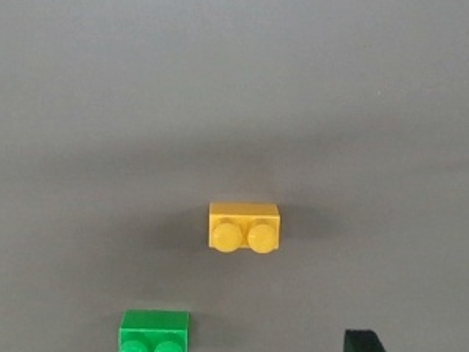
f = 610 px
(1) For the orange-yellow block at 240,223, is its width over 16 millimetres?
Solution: yep
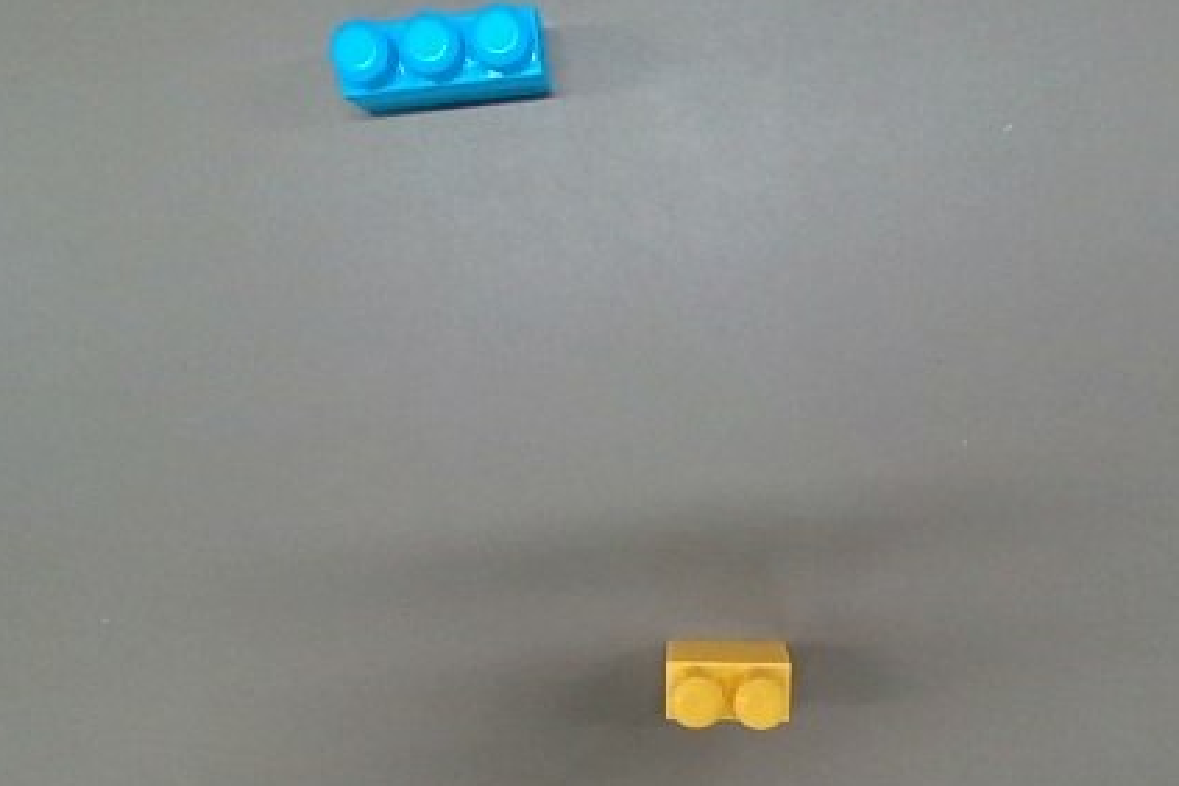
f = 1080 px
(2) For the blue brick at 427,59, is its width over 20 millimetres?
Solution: yep
